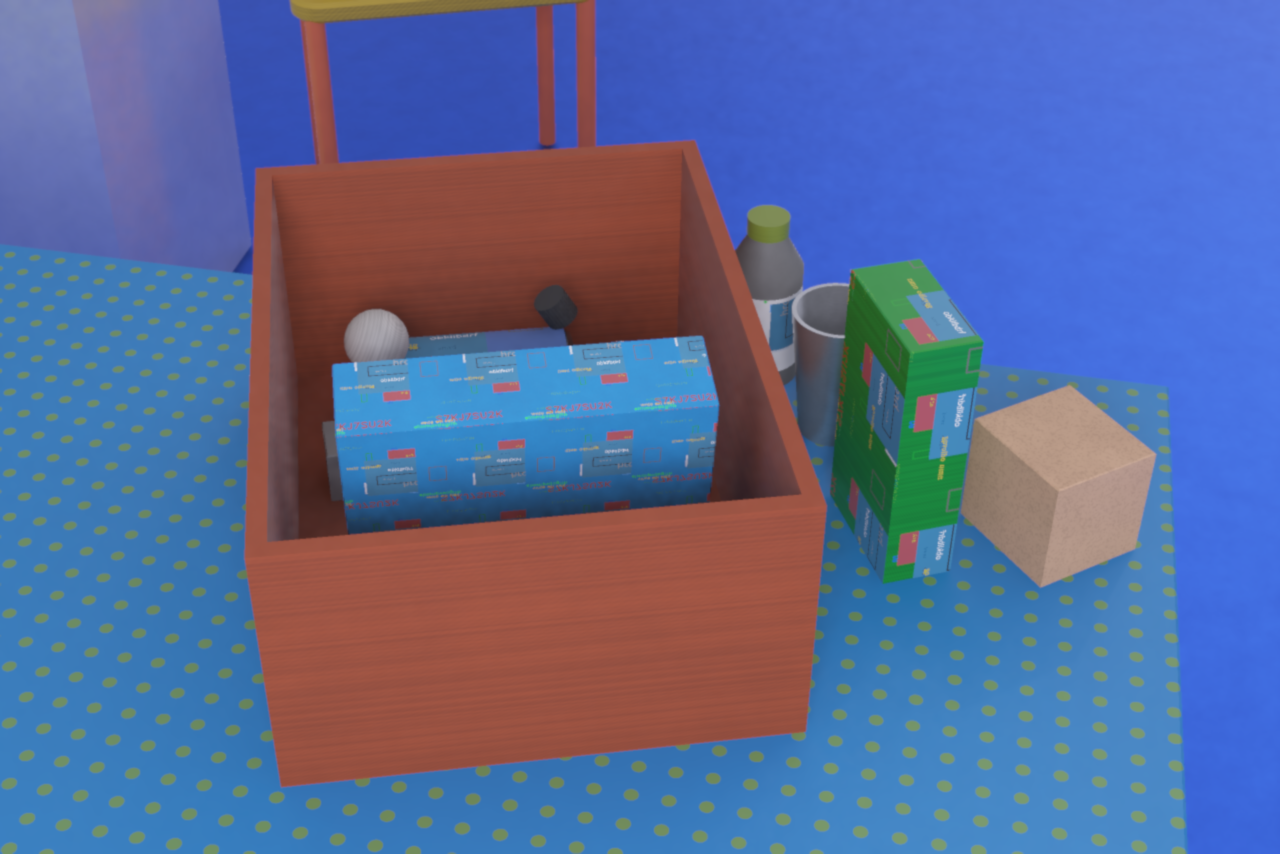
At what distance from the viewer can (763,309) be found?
4.254 feet

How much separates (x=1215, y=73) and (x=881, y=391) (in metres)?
2.54

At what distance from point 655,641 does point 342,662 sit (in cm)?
16.9

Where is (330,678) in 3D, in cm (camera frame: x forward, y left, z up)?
(99.0, 16.5, -13.4)

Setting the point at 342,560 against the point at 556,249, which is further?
the point at 556,249

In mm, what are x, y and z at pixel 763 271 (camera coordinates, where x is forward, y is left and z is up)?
(1283, -86, 108)

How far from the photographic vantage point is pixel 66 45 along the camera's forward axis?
7.419 feet

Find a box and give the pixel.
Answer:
(524,433)

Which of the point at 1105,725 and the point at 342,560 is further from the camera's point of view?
the point at 1105,725

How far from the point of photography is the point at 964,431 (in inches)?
43.85

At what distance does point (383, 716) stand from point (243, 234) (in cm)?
195.3

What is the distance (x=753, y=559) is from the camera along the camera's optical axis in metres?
0.98

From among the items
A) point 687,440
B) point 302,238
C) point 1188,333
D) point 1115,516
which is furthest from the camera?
point 1188,333

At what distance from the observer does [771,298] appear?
1.29 m

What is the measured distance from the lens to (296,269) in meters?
1.28

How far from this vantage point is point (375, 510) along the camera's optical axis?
1074 millimetres

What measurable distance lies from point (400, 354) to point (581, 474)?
0.21 metres

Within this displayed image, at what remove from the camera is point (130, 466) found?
1.26 meters
